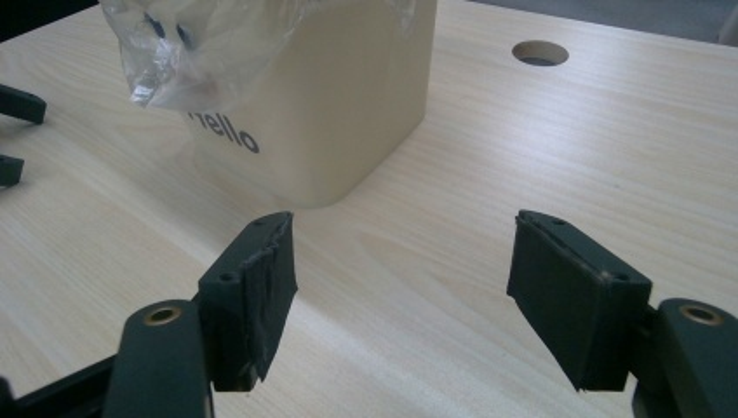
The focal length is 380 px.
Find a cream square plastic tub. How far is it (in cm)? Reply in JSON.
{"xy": [331, 105], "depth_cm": 19.4}
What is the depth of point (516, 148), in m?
0.265
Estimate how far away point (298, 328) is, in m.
0.191
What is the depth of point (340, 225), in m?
0.231
